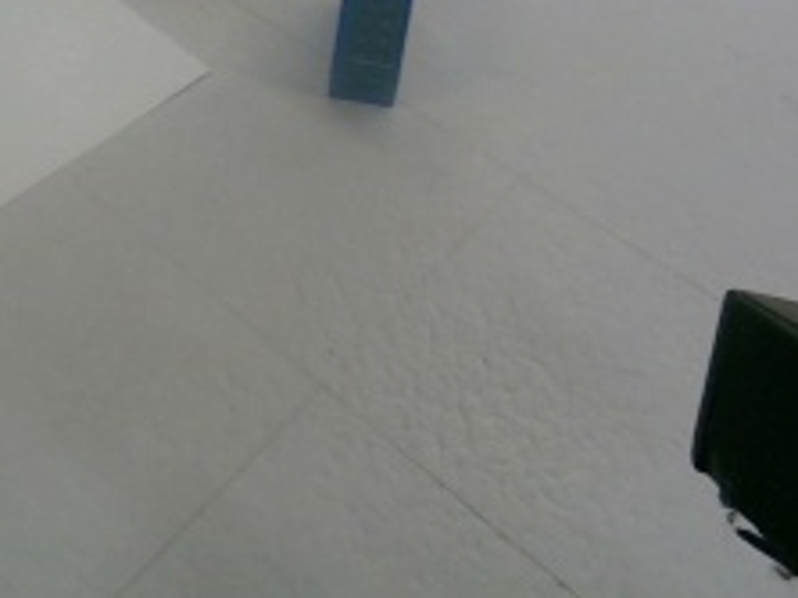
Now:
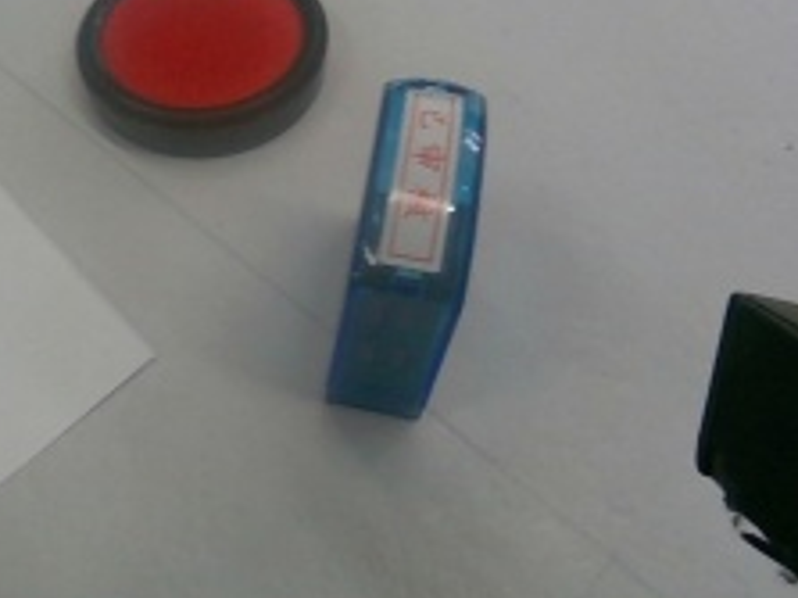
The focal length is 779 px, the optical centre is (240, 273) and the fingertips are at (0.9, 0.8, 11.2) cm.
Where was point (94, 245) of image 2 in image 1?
[161, 11]
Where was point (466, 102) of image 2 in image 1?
out of view
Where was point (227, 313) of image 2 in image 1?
[258, 50]
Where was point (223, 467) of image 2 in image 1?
[259, 132]
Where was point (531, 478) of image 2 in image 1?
[469, 138]
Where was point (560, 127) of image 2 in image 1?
out of view
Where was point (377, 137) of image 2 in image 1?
out of view
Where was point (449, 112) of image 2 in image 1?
out of view
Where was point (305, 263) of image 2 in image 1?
[311, 23]
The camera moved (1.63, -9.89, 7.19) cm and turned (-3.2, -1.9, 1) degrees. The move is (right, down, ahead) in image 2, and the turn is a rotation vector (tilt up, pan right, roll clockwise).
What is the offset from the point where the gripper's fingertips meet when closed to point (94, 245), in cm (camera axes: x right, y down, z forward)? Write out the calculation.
Match in image 1: (161, 11)
Lens distortion: small
Corrected for the turn = (161, 11) rotated by (3.2, 1.9, -1) degrees = (181, -36)
Disparity in y = -36 - 245 = -281 px
Pixels from centre = -36 - 273 = -309 px
Depth = (focal length · move down - pixels from centre · move ahead) / disparity = (779 · (-9.89) - (-309) · 7.19) / (-281) = (-7704.31 - (-2221.71)) / (-281) = -5482.6 / (-281) = 19.5 cm
Right of the camera = (x - centre x) · depth / focal length = (94 - 240) · 19.5 / 779 = -3.7 cm
Down from the camera = (y - centre y) · depth / focal length = (245 - 273) · 19.5 / 779 = -0.7 cm
Offset = (right, down, depth) - fingertips = (-3.7, -0.7, 19.5) - (0.9, 0.8, 11.2) = (-4.6, -1.5, 8.3) cm
Between the fingers? no
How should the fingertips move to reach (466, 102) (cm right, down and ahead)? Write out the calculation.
Match in image 1: out of view, so can't triangulate
Depth ≈ 14.2 cm
Right of the camera = (x - centre x) · depth / focal length = (466 - 240) · 14.2 / 779 = 4.1 cm
Down from the camera = (y - centre y) · depth / focal length = (102 - 273) · 14.2 / 779 = -3.1 cm
Offset = (right, down, depth) - fingertips = (4.1, -3.1, 14.2) - (0.9, 0.8, 11.2) = (3.2, -3.9, 3.0) cm
Between the fingers? no
